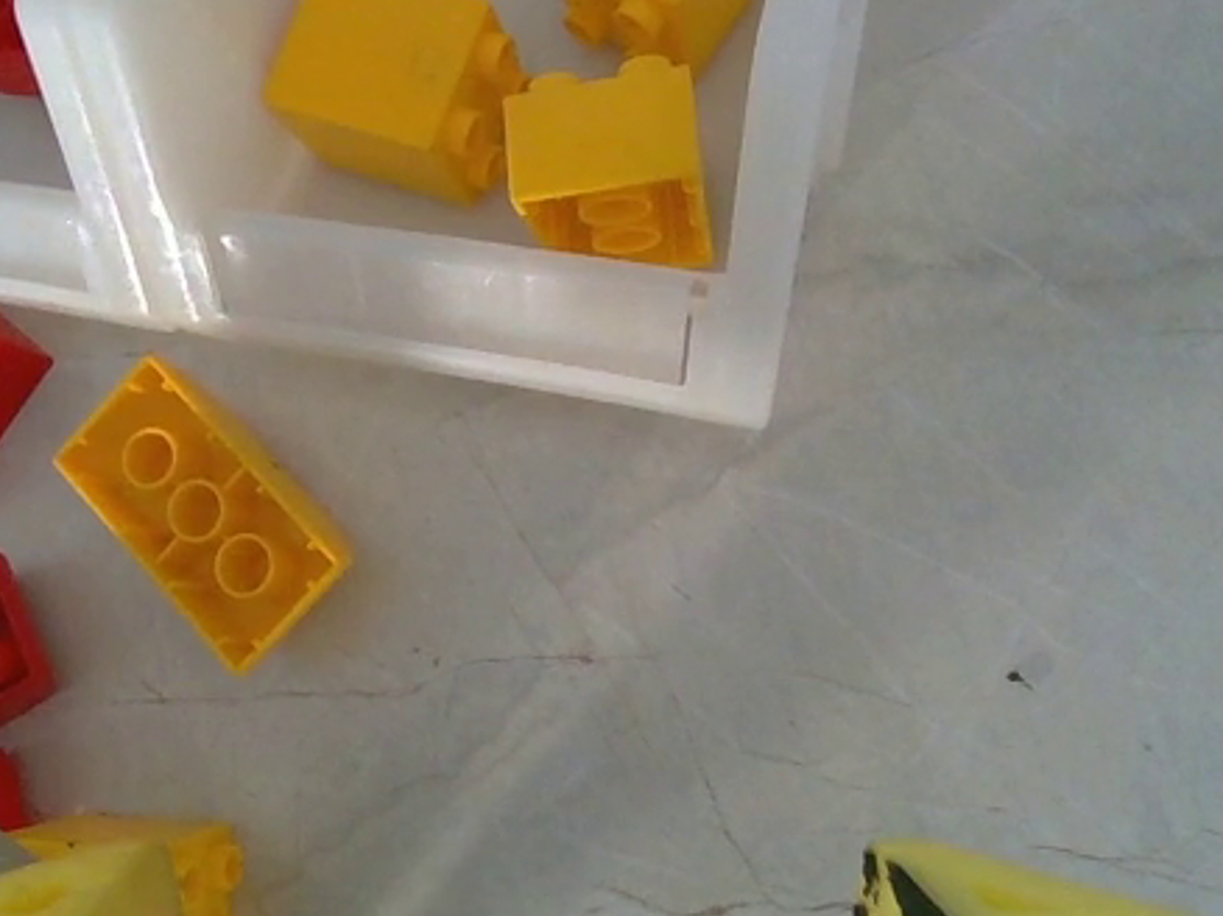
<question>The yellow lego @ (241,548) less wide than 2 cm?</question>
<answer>No.</answer>
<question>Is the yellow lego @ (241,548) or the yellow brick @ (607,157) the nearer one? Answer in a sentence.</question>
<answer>Measured from the camera, the closer of the yellow lego @ (241,548) and the yellow brick @ (607,157) is the yellow brick.</answer>
